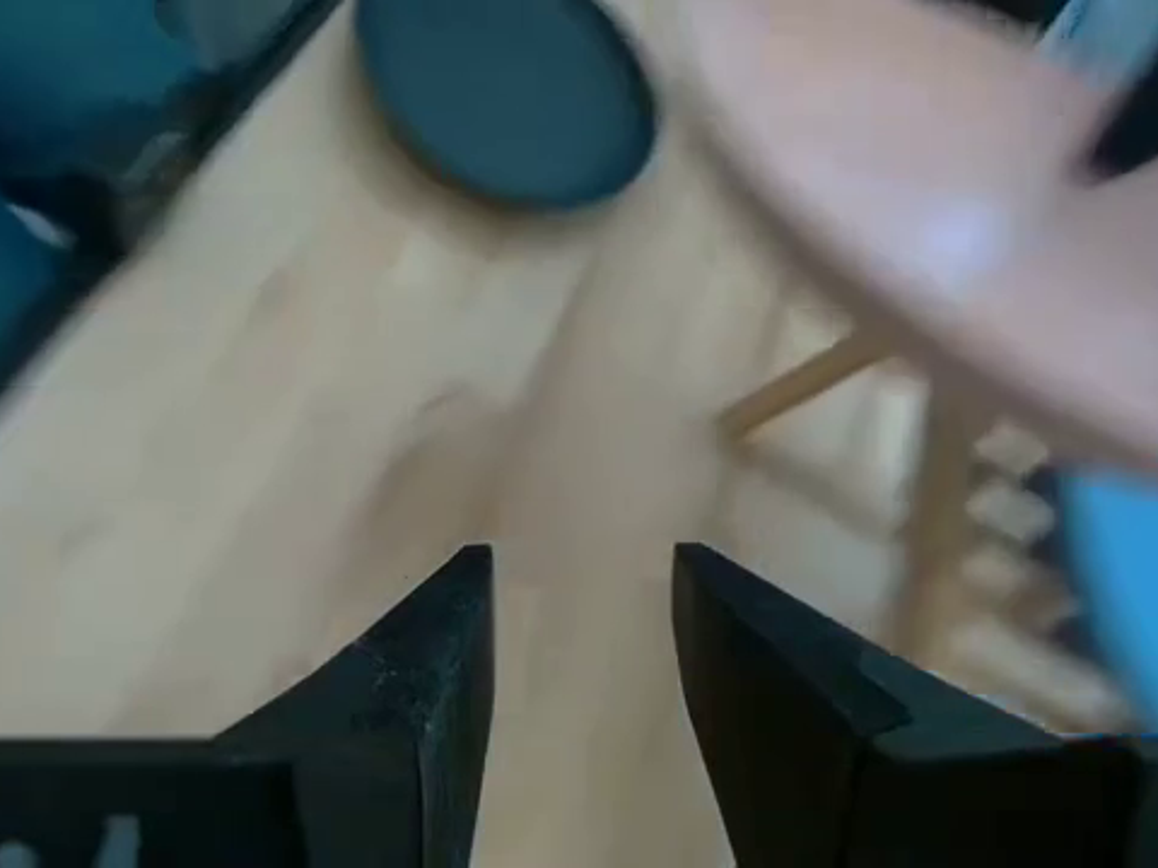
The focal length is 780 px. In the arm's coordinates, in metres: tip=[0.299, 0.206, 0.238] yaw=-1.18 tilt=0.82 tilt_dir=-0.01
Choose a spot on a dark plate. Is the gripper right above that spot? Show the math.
Dark plate: at (510, 80)
Where the gripper would land: (306, 690)
Error right in the picture: about 0.086 m
Error up in the picture: about 0.361 m
Picture right, in the arm's axes = (cos(yaw), sin(yaw)) = (cos(-1.18), sin(-1.18)) = (0.381, -0.925)
Picture up, in the arm's axes = (-sin(yaw), cos(yaw)) = (0.925, 0.381)
Move = error right * picture right + error up * picture up = 0.086 * (0.381, -0.925) + 0.361 * (0.925, 0.381) = (0.367, 0.058) m
Goal = tip + move = (0.299, 0.206) + (0.367, 0.058) = (0.666, 0.264) m
Distance to move = sqrt(0.367^2 + 0.058^2) = 0.372 m
Lined up (within 0.02 m)? 0.372 >= 0.02, so no
